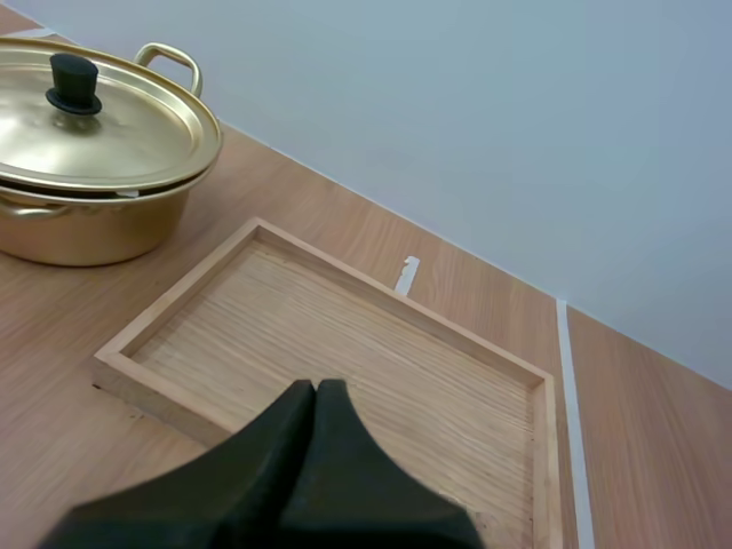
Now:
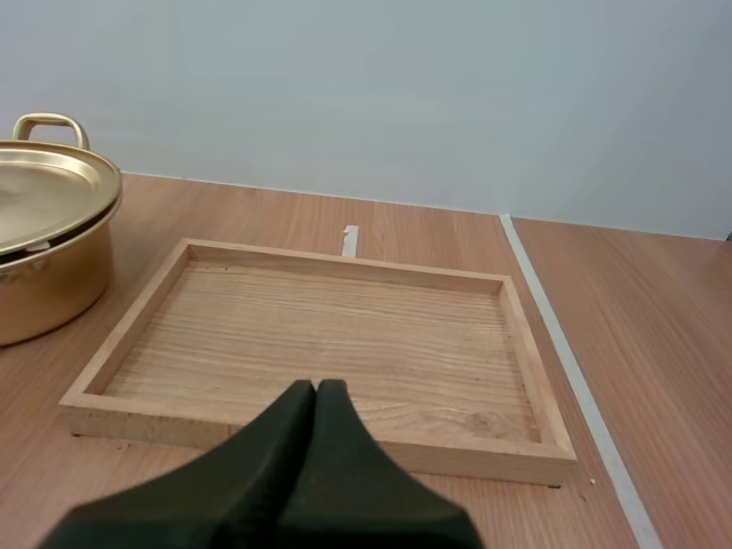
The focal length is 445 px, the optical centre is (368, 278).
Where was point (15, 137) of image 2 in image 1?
[136, 61]
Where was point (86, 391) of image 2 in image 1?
[121, 351]
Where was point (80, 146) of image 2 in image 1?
[193, 92]
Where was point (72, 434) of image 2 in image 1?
[93, 383]
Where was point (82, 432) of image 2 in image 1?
[103, 386]
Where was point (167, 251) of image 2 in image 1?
[234, 219]
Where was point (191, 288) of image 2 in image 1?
[246, 271]
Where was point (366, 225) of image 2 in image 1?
[427, 262]
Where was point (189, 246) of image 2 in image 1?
[258, 227]
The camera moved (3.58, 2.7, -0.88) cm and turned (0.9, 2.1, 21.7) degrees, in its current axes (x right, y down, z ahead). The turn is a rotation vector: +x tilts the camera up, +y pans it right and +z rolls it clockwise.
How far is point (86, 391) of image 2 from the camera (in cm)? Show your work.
In image 1: (121, 351)
Lens distortion: small
Corrected for the turn = (121, 351) rotated by (-0.9, -2.1, -21.7) degrees = (146, 451)
Shift in x = 146 - 86 = 60 px
Pixels from centre = 146 - 368 = -222 px
Depth = (focal length × move right - pixels from centre × move ahead) / shift = (445 × 3.58 - (-222) × (-0.88)) / 60 = (1593.1 - 195.36) / 60 = 1397.74 / 60 = 23.3 cm
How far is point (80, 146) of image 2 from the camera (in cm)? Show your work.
In image 1: (193, 92)
Lens distortion: small
Corrected for the turn = (193, 92) rotated by (-0.9, -2.1, -21.7) degrees = (119, 178)
Shift in x = 119 - 80 = 39 px
Pixels from centre = 119 - 368 = -249 px
Depth = (focal length × move right - pixels from centre × move ahead) / shift = (445 × 3.58 - (-249) × (-0.88)) / 39 = (1593.1 - 219.12) / 39 = 1373.98 / 39 = 35.2 cm
